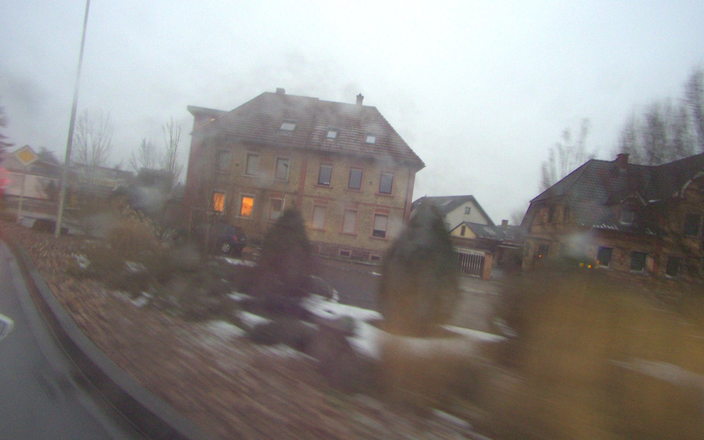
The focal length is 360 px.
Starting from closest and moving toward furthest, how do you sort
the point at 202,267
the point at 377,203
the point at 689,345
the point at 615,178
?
the point at 689,345 → the point at 202,267 → the point at 615,178 → the point at 377,203

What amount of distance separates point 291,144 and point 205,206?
14.9 metres

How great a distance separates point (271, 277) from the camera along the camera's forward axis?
5.98m

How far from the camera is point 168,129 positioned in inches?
552

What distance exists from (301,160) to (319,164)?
4.39ft

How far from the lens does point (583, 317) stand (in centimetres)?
377

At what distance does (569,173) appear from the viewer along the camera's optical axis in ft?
36.7

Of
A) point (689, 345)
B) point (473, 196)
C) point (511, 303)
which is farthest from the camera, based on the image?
point (473, 196)

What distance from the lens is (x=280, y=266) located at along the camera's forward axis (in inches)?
251

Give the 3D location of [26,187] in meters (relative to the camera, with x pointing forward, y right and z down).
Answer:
(47.69, -43.14, -5.31)

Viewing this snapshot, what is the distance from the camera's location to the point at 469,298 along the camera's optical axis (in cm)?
383

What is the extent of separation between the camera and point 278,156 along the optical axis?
26501 mm

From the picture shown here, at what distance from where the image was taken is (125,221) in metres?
9.98

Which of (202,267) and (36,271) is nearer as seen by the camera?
(36,271)

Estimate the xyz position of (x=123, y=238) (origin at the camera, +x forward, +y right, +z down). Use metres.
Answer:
(9.68, -6.15, 0.22)

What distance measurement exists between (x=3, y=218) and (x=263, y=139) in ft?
49.0

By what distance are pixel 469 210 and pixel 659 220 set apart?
42.1 m

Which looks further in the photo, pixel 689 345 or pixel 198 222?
pixel 198 222

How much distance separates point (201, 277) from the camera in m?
7.40

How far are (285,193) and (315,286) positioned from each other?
2044cm

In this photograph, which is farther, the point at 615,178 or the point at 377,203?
the point at 377,203

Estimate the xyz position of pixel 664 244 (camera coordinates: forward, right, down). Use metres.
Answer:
(8.38, 7.20, 0.31)

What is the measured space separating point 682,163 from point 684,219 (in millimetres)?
1958
